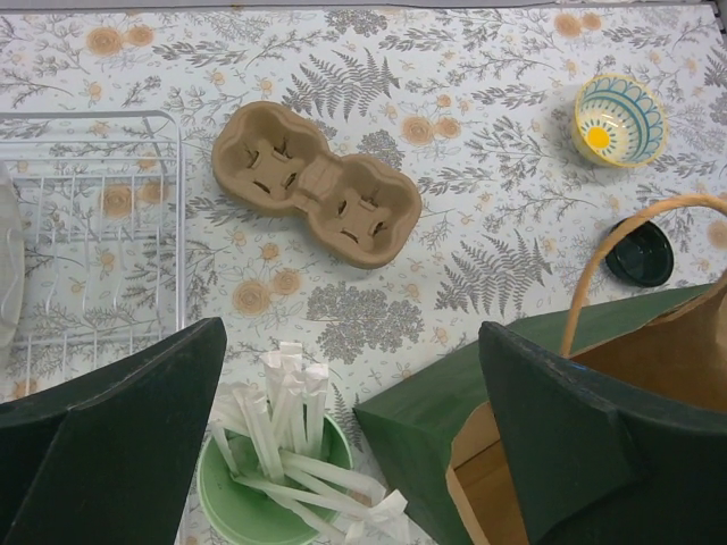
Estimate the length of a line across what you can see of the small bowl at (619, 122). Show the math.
Physical size ≈ 11.1 cm
Opposite edges: (616, 166), (624, 76)
Size in the image = sqrt((624 - 616)^2 + (166 - 76)^2) = 90 px
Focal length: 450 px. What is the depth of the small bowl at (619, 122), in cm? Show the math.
Distance from the camera = focal length * physical size / size in the image = 450 * 11.1 / 90 = 55.5 cm
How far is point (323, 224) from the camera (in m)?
0.451
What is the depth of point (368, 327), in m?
0.493
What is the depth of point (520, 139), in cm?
57.3
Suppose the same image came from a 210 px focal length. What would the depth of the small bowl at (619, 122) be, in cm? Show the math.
Distance from the camera = focal length * physical size / size in the image = 210 * 11.1 / 90 = 25.9 cm
